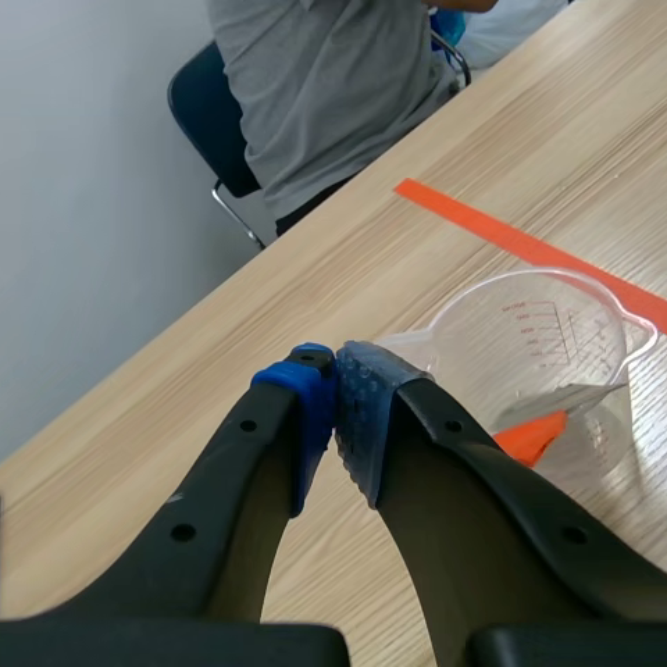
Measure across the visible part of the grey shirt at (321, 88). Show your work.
Physical size ≈ 30.0 cm
Edge pixels: (243, 109), (437, 58)
Apparent size = √((437 - 243)² + (109 - 58)²) = 201 px
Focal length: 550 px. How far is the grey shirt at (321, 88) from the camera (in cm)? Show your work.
Distance = focal length × physical size / apparent size = 550 × 30.0 / 201 = 82.1 cm
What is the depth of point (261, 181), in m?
0.901
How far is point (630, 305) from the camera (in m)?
0.325
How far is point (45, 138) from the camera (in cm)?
77.5
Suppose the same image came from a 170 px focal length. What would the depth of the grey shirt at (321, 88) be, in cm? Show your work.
Distance = focal length × physical size / apparent size = 170 × 30.0 / 201 = 25.4 cm
